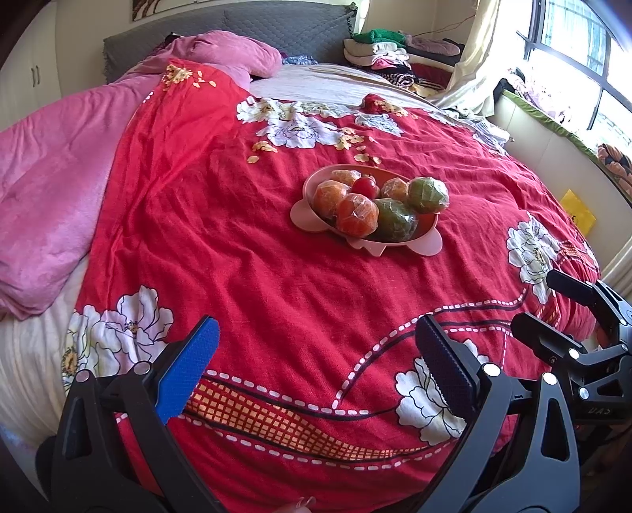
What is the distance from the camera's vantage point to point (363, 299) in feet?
0.649

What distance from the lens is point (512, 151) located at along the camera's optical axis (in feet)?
4.105

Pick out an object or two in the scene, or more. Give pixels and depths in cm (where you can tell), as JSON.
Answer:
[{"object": "small red tomato", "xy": [364, 186], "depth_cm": 24.9}, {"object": "red bedspread", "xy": [237, 257], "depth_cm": 21.3}, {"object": "pink plate", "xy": [304, 221], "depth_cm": 23.6}, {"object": "window ledge", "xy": [554, 128]}, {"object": "pink blanket", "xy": [51, 178]}]

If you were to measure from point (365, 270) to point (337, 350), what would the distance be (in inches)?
3.05

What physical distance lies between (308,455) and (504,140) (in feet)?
5.888

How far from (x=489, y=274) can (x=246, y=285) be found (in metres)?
0.247

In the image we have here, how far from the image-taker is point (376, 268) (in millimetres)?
217

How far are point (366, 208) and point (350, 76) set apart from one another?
1.151 m

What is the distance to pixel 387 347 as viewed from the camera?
17.3 cm

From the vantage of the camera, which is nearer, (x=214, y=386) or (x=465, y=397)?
(x=465, y=397)

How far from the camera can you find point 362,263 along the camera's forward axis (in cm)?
21.9

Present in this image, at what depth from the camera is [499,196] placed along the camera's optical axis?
325 mm

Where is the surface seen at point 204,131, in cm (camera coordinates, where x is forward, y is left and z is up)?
(34.6, 18.8, 20.6)

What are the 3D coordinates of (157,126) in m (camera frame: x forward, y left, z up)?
(0.260, 0.226, 0.181)

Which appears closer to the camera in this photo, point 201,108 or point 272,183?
point 272,183

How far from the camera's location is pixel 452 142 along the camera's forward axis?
1.527 feet

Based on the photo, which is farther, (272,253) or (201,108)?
(201,108)

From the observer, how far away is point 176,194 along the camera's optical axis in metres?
0.266
